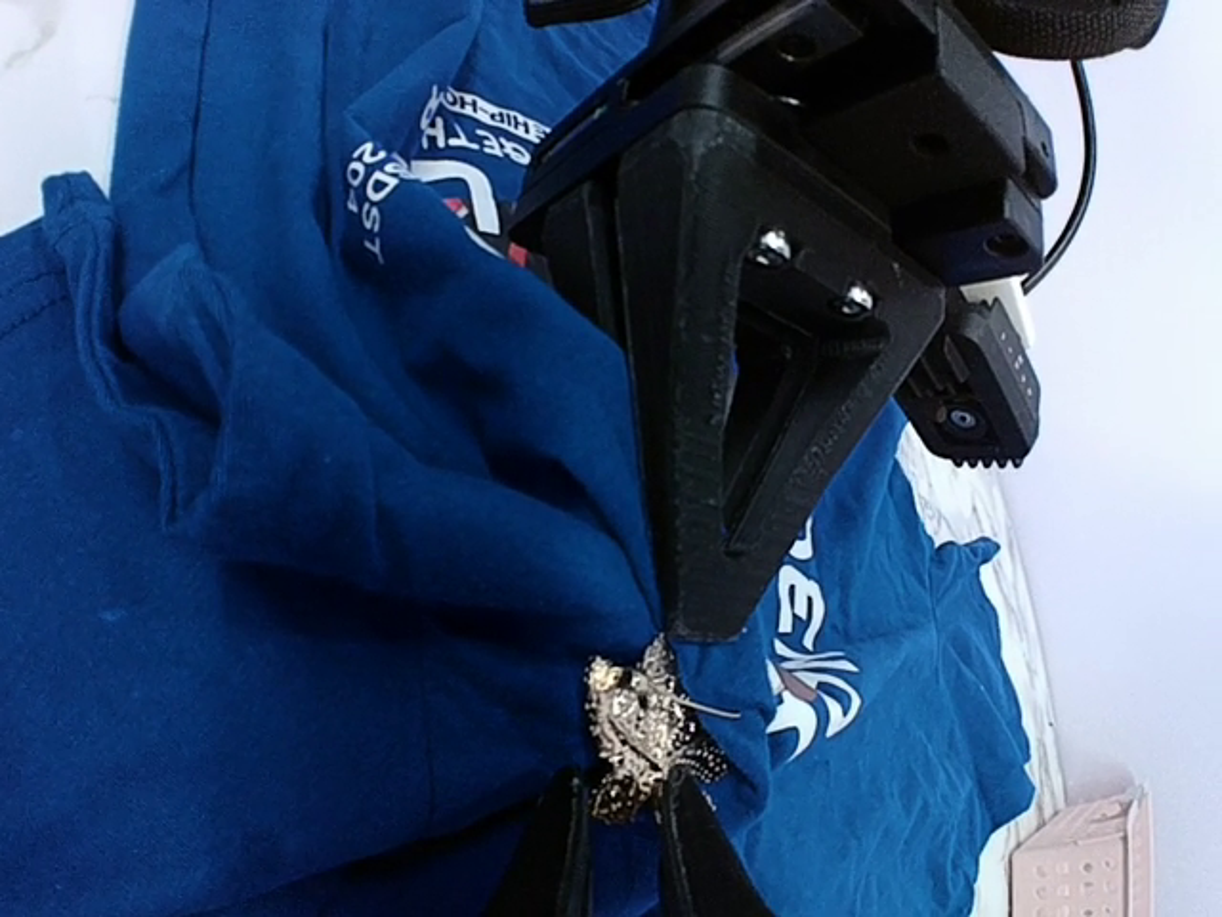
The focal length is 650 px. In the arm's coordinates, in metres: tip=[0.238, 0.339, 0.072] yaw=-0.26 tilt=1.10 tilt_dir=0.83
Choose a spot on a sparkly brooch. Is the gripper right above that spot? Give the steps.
Sparkly brooch: pixel (646, 730)
Where the gripper would land: (621, 792)
Gap right in the image: about 0.000 m
Gap up in the image: about 0.009 m
Image right, in the arm's axes = (cos(yaw), sin(yaw)) = (cos(-0.26), sin(-0.26)) = (0.966, -0.257)
Image up, in the arm's axes = (-sin(yaw), cos(yaw)) = (0.257, 0.966)
Move = gap right * image right + gap up * image up = 0.000 * (0.966, -0.257) + 0.009 * (0.257, 0.966) = (0.002, 0.009) m
Target = tip + move = (0.238, 0.339) + (0.002, 0.009) = (0.240, 0.348) m
Length of the move = sqrt(0.002^2 + 0.009^2) = 0.009 m
Lined up (within 0.02 m)? 0.009 < 0.02, so yes
